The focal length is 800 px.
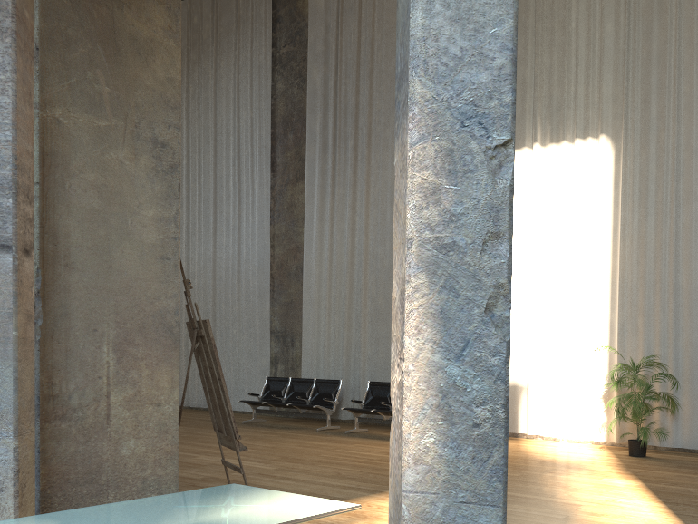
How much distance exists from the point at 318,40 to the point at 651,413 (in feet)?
30.1

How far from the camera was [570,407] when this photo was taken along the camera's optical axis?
11360mm

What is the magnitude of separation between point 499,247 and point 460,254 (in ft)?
0.40

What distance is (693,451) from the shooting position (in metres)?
10.4

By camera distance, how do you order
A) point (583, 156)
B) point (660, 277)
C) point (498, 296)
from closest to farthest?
point (498, 296), point (660, 277), point (583, 156)

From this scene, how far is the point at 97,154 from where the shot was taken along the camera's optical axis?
552 centimetres

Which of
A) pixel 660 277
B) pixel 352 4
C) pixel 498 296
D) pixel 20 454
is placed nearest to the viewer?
pixel 498 296

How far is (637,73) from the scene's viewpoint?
1137 cm

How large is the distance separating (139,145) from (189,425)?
8.57 meters

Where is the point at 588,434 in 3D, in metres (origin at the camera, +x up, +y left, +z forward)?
(-2.48, -3.48, 11.20)

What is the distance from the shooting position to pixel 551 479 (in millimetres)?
8048

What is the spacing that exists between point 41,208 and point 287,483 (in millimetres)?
3726

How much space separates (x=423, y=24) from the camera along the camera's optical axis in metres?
2.46

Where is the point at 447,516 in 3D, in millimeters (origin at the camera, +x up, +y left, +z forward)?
(-759, -295, 2303)

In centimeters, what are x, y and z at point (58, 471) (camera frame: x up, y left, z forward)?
(-135, 187, 508)

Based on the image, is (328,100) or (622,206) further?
(328,100)

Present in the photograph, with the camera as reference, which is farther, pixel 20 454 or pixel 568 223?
pixel 568 223

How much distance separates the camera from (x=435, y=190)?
241 cm

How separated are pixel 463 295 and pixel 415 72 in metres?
0.67

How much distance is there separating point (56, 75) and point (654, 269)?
8261mm

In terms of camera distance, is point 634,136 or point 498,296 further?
point 634,136

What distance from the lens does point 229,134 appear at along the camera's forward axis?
16801 mm

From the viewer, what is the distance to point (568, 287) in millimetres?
11717
